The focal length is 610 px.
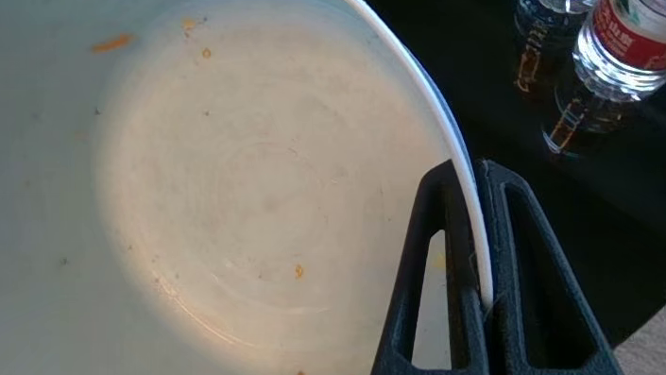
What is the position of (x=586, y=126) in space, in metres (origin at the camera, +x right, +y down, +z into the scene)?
(0.169, -0.041, 0.386)

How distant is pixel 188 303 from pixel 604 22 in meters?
0.28

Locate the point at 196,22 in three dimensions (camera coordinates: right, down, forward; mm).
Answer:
(-27, -34, 130)

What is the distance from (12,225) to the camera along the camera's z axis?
150 mm

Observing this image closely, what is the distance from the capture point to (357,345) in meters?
0.14

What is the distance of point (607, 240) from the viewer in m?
0.36

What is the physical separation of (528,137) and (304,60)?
0.29 metres

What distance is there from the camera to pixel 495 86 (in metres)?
0.40

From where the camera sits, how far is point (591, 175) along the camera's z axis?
0.38m

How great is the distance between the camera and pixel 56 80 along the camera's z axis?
0.14 m

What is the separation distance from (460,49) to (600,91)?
0.10 meters

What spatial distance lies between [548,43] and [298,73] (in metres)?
0.32

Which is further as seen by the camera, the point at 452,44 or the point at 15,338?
the point at 452,44

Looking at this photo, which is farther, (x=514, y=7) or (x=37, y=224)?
(x=514, y=7)

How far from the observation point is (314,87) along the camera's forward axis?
135 mm

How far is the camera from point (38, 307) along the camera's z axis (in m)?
0.15

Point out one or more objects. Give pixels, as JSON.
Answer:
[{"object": "dish", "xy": [159, 200]}]

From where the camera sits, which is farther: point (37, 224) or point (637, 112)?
point (637, 112)
